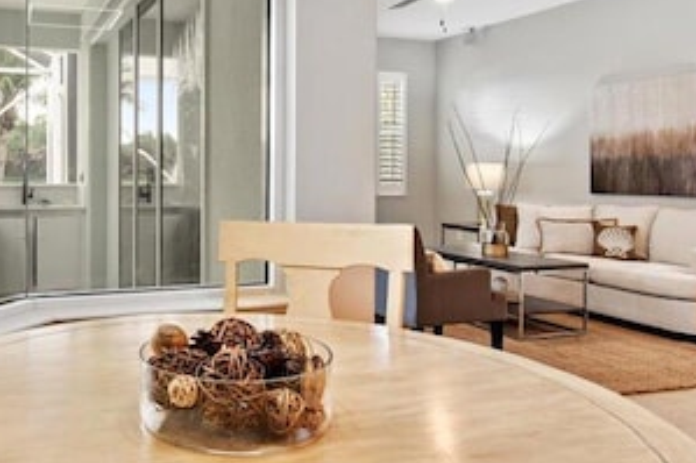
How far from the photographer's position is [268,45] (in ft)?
8.30

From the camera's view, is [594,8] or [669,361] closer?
[669,361]

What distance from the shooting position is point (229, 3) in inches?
109

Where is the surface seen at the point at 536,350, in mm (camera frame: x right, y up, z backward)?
(1114, -718, -4977)

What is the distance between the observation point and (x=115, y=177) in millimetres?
2897

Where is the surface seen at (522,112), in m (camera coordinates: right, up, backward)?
(1.67, 1.20, -7.92)

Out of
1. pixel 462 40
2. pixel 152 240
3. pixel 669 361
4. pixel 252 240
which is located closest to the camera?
pixel 252 240

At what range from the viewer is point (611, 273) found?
589 centimetres

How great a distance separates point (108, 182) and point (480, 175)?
5.25m

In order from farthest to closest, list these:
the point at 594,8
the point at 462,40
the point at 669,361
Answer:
1. the point at 462,40
2. the point at 594,8
3. the point at 669,361

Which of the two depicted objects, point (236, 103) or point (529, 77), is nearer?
point (236, 103)

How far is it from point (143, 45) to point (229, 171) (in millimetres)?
771

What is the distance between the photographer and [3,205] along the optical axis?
84.8 inches

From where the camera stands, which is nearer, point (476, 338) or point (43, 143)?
point (43, 143)

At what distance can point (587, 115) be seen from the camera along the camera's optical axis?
23.7 ft

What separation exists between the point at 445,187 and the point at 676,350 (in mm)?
3988

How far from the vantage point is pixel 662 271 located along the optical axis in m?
5.64

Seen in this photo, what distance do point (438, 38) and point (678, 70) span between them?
9.58 feet

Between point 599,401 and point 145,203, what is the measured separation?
2190mm

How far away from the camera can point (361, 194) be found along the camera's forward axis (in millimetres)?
2593

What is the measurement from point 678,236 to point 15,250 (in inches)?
203

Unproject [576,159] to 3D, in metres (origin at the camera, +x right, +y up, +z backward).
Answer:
(2.02, 0.68, -7.41)

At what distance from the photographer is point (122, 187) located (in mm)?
2903
